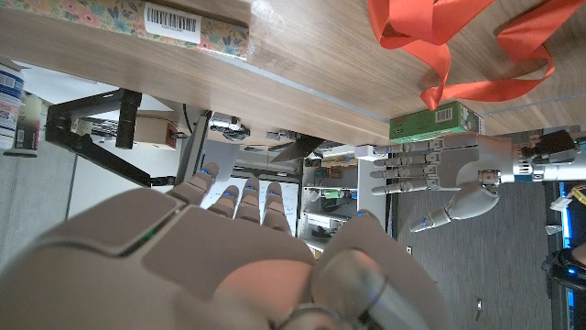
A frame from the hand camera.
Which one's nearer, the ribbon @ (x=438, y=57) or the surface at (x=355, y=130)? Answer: The nearer one is the ribbon @ (x=438, y=57).
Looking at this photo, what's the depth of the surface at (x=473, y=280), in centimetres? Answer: Roughly 144.3 centimetres.
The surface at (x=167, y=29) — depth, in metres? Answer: The surface at (x=167, y=29) sits about 0.239 metres away.
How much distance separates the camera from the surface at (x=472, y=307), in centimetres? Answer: Its depth is about 144.3 centimetres.
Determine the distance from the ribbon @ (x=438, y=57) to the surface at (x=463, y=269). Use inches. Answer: About 71.5 inches, straight-line.
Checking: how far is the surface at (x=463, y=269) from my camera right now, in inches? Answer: 58.9 inches from the camera.
